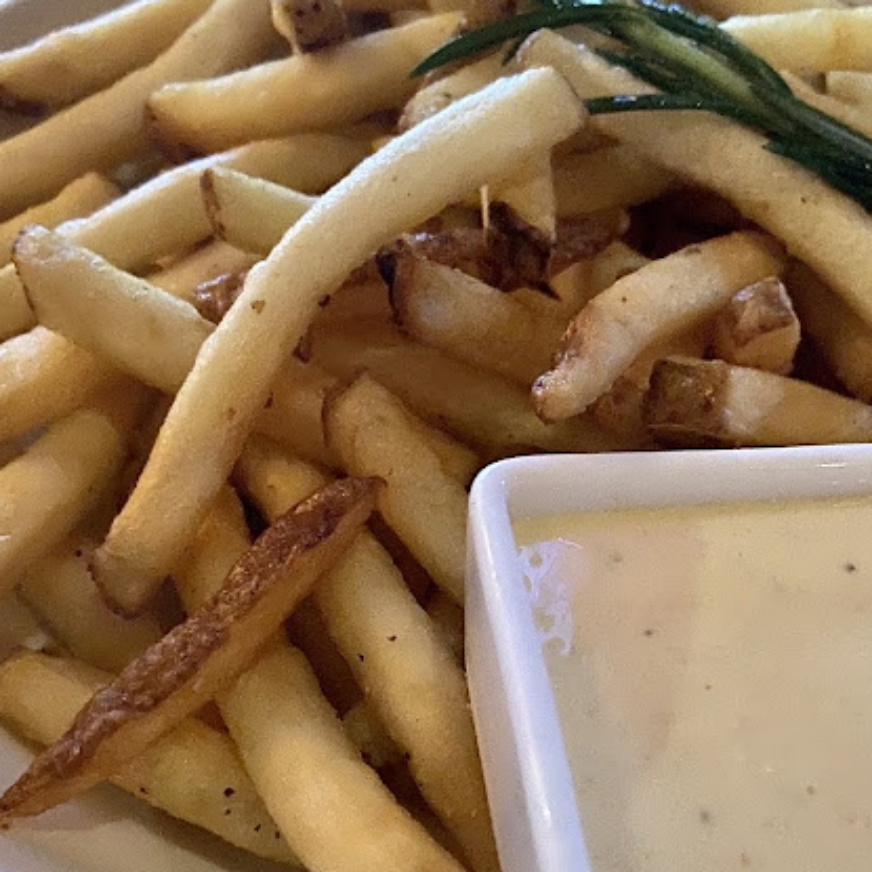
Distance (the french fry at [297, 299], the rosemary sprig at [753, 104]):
6.7 centimeters
